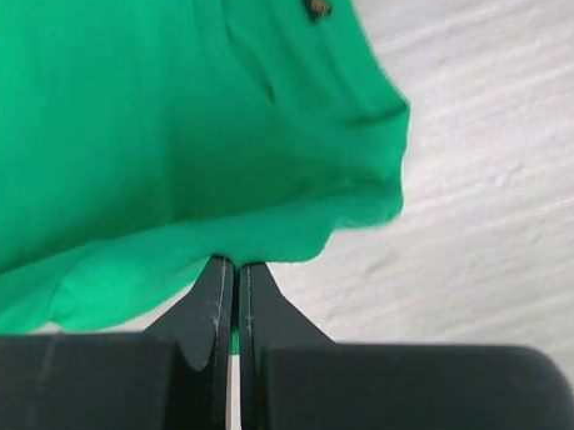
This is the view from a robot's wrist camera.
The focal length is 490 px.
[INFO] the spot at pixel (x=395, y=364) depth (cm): 3.5
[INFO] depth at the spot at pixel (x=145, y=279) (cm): 30.9
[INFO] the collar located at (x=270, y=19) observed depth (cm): 29.2
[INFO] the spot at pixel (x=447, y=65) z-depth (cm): 30.8
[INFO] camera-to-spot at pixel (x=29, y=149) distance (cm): 30.7
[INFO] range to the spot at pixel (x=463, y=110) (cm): 31.7
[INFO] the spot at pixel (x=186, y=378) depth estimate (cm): 4.4
